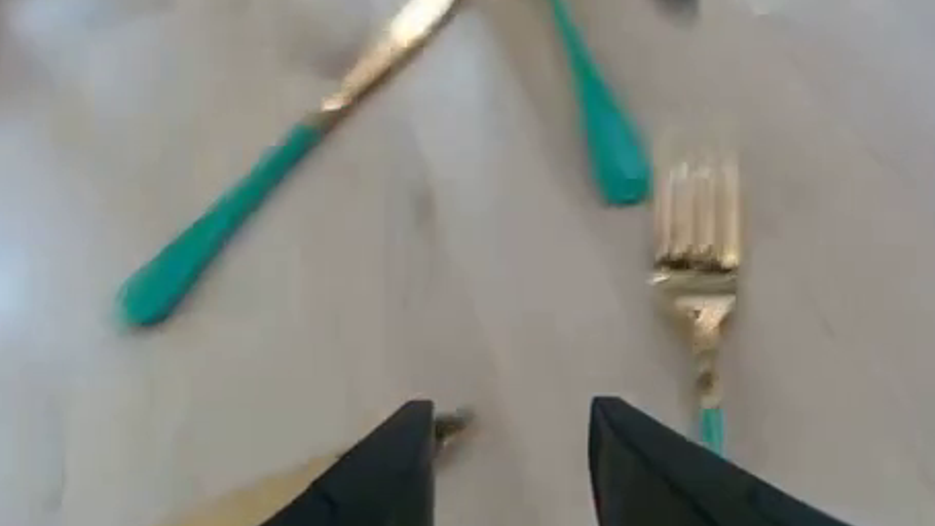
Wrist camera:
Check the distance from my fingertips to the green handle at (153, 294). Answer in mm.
176 millimeters

